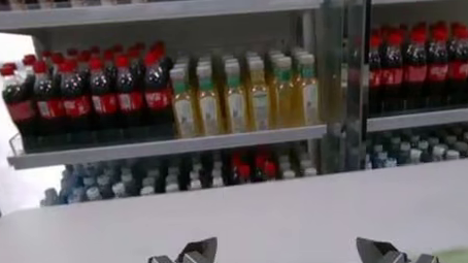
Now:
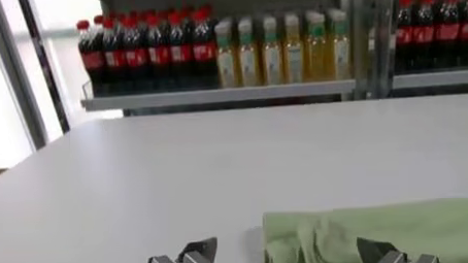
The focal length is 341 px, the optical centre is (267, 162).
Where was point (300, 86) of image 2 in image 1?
[267, 133]
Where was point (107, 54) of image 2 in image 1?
[40, 103]
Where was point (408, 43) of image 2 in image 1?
[379, 86]
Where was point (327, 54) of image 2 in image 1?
[295, 98]
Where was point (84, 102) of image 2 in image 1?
[11, 159]
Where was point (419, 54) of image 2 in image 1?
[389, 96]
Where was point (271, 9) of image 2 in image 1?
[232, 49]
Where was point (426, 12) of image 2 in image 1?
[395, 54]
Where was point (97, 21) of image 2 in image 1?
[27, 62]
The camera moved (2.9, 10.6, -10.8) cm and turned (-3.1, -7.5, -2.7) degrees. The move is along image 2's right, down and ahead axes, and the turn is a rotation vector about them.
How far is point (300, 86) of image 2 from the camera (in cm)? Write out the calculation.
In image 1: (267, 133)
Lens distortion: small
Corrected for the turn = (267, 133) rotated by (3.1, 7.5, 2.7) degrees = (314, 115)
Parallax in y = 115 - 86 = 29 px
Pixels from centre = 115 - 162 = -47 px
Depth = (focal length * move down - pixels from centre * move ahead) / parallax = (341 * 10.6 - (-47) * (-10.8)) / 29 = (3614.6 - 507.6) / 29 = 3107 / 29 = 107.1 cm
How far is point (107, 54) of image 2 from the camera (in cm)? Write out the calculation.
In image 1: (40, 103)
Lens distortion: small
Corrected for the turn = (40, 103) rotated by (3.1, 7.5, 2.7) degrees = (101, 80)
Parallax in y = 80 - 54 = 26 px
Pixels from centre = 80 - 162 = -82 px
Depth = (focal length * move down - pixels from centre * move ahead) / parallax = (341 * 10.6 - (-82) * (-10.8)) / 26 = (3614.6 - 885.6) / 26 = 2729 / 26 = 105.0 cm
